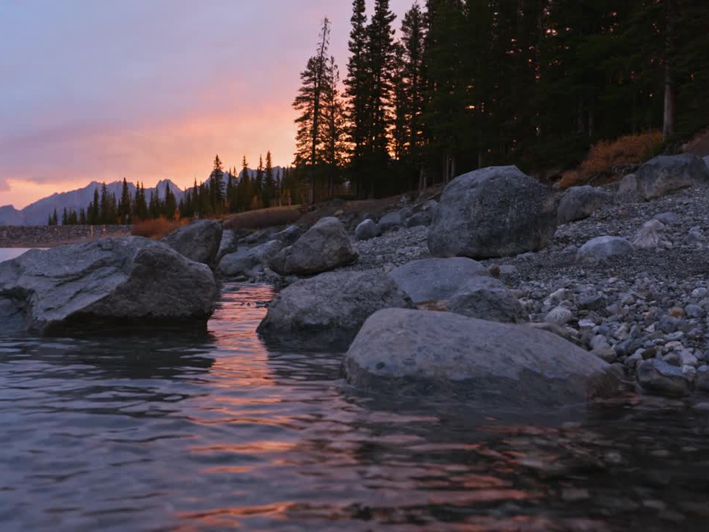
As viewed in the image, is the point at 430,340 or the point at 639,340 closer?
the point at 430,340

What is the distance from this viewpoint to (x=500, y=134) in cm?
3830

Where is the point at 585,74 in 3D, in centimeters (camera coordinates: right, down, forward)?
(1256, -1043, 3425)

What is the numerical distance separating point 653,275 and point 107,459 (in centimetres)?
793

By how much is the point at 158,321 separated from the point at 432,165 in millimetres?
40923

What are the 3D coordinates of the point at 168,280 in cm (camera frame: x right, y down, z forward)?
(-258, 20, 878)

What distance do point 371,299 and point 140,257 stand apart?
10.3 feet

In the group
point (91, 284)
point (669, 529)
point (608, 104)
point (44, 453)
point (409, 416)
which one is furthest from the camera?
point (608, 104)

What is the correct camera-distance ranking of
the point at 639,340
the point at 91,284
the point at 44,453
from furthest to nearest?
the point at 91,284 → the point at 639,340 → the point at 44,453

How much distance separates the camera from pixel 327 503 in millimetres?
2995

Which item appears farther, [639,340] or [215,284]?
[215,284]

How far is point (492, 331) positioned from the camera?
210 inches

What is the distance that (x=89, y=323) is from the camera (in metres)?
8.29

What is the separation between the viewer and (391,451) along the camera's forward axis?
3.75 meters

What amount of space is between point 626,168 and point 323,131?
30427 millimetres

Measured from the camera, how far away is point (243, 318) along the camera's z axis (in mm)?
10141

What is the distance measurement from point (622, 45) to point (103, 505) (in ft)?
109

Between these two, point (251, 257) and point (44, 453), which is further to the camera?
point (251, 257)

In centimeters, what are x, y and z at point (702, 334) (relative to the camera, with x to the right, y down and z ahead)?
(346, 68, 626)

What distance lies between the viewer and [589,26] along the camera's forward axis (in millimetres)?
35718

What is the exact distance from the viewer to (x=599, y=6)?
1347 inches

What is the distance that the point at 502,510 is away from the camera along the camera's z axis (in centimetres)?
288

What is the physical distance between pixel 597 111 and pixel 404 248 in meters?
23.4
